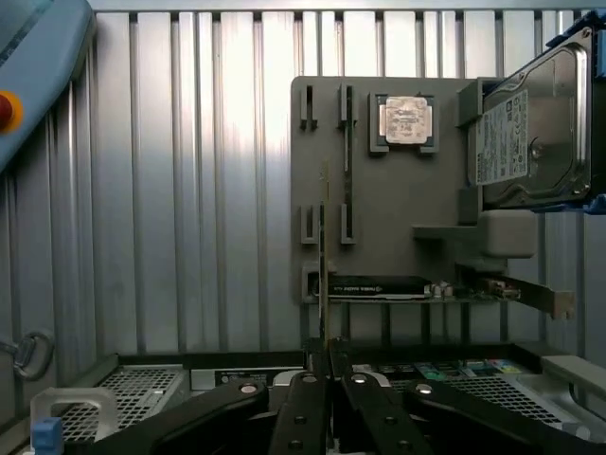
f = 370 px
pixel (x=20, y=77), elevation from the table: 3.6 centimetres
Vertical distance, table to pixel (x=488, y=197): 5.3 centimetres
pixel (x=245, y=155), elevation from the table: 0.0 centimetres
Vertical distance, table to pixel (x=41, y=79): 3.6 centimetres
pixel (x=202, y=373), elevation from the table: 1.7 centimetres
